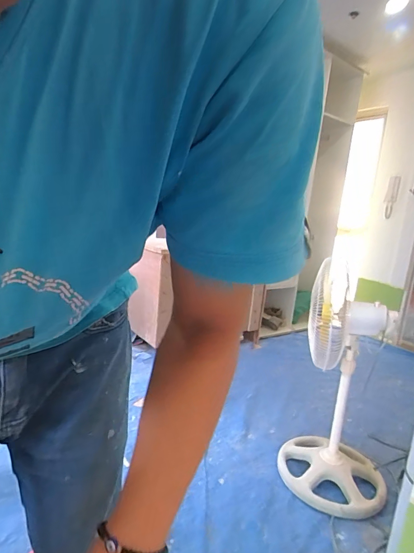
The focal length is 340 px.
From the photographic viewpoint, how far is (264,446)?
5.144 ft

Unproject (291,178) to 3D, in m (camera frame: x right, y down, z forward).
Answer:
(0.057, -0.066, 0.230)

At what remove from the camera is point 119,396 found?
0.510 meters

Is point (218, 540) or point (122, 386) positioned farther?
point (218, 540)

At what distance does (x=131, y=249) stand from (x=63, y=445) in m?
0.344

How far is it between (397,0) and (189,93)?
2.410m

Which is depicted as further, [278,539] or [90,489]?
[278,539]

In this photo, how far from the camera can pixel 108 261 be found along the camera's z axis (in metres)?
0.260

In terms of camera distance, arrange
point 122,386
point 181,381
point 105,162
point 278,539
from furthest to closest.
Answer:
1. point 278,539
2. point 122,386
3. point 181,381
4. point 105,162

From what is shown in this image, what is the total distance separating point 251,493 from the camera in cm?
133.8

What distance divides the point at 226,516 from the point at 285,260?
1.342 meters

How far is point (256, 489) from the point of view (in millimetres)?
1346

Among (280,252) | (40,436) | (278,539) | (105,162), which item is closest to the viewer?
(105,162)

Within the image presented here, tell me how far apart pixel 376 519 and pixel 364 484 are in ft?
0.594

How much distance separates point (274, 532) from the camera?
115.0 cm

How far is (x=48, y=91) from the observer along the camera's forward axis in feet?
0.573

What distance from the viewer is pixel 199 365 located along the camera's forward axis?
324mm

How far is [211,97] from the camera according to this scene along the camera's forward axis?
0.615 ft

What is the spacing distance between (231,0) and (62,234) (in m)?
0.165

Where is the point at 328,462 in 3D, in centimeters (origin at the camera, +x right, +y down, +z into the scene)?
(48.6, 74.5, 136.8)

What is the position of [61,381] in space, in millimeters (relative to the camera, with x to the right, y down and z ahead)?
(-190, 137, 446)

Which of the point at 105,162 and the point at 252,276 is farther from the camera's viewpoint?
the point at 252,276

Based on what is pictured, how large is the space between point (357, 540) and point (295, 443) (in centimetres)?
45.0
